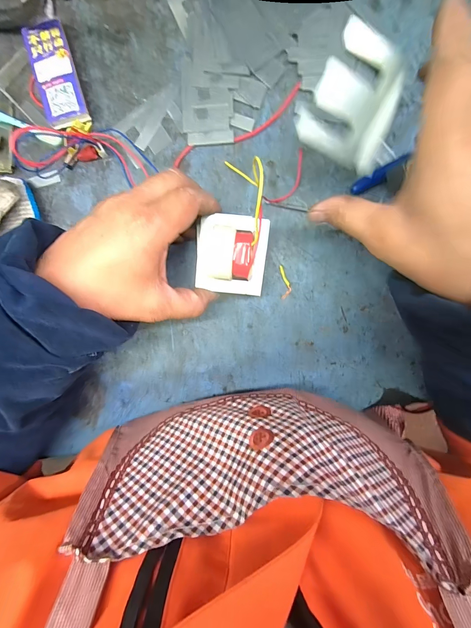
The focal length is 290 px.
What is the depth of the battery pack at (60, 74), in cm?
26.7
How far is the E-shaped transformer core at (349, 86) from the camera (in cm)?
19.4
